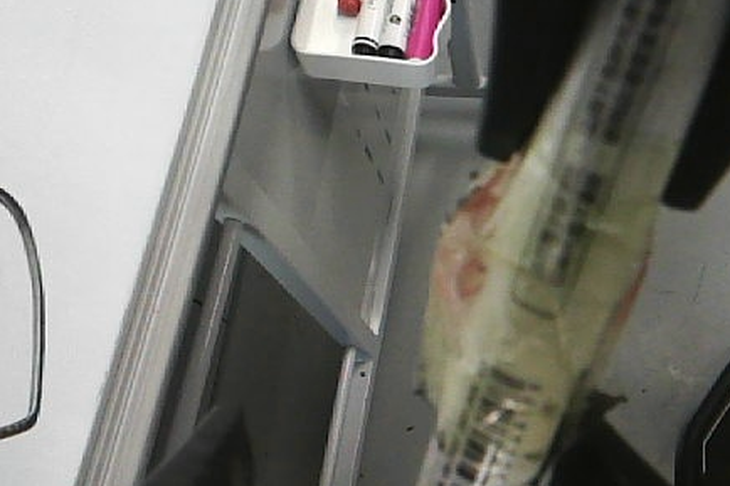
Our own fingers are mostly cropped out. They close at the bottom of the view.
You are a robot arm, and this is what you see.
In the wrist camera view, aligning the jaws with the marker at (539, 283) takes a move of 1.5 centimeters to the right and 3.5 centimeters up.
